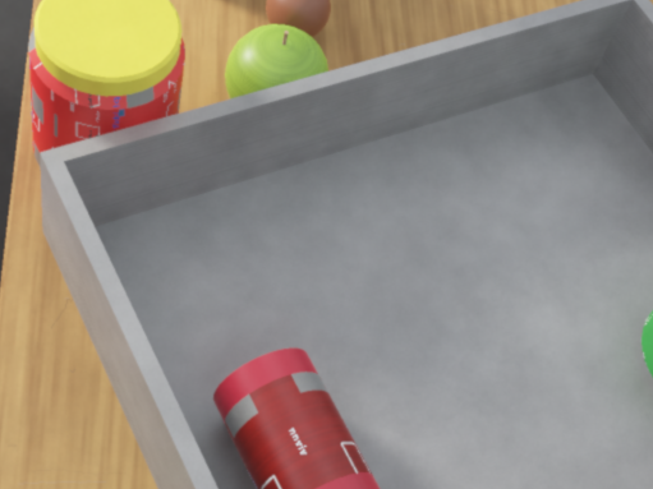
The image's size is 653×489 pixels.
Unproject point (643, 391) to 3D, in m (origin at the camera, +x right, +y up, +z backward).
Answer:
(0.182, -0.085, -0.718)

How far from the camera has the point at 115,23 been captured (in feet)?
2.17

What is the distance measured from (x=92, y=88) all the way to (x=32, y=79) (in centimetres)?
4.7

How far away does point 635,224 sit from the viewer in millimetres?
785

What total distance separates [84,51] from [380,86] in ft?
0.60

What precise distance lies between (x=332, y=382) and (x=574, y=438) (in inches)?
5.45

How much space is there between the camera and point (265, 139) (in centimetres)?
72.4

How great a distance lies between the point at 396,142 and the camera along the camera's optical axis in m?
0.79

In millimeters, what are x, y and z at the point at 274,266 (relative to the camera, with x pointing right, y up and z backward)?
(-31, -13, -720)

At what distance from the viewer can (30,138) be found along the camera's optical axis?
0.74 m

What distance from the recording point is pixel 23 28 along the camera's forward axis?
71.49 inches

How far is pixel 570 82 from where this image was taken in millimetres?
844

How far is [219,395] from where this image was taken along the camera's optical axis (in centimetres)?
63.0

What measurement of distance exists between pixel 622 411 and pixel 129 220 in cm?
30.5
